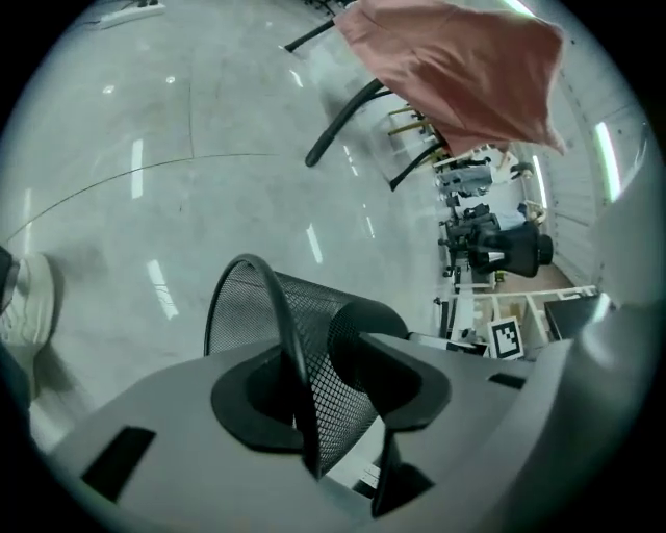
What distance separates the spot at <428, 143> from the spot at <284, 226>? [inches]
about 146.1 inches
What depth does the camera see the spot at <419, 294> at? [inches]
about 33.8 inches
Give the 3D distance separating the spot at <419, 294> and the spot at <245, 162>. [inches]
about 39.6 inches
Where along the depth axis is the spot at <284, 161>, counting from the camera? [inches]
about 12.3 inches
